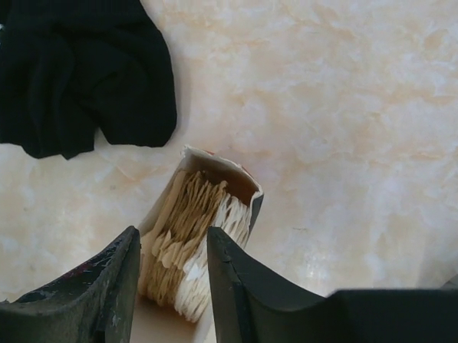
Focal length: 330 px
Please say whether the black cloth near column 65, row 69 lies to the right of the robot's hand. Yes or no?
no

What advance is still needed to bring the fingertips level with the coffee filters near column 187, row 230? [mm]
32mm

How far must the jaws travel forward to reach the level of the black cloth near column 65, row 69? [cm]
17.3cm

